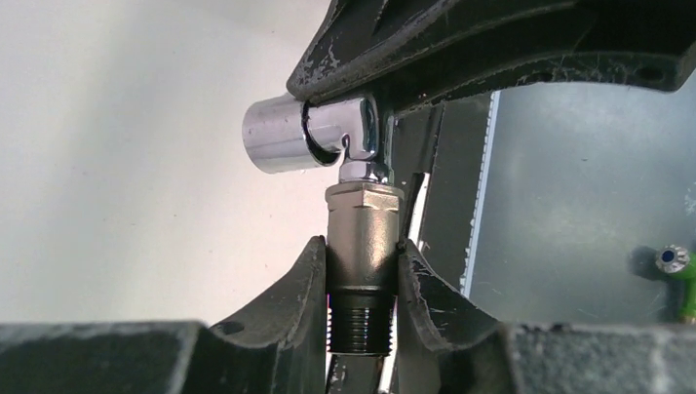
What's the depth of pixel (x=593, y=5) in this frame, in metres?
0.123 metres
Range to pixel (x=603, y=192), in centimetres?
50.8 centimetres
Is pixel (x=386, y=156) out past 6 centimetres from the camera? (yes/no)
yes
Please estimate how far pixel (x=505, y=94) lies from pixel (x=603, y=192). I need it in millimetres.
177 millimetres
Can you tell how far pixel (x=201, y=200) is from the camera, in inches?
15.9 inches
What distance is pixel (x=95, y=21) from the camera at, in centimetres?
41.0 centimetres
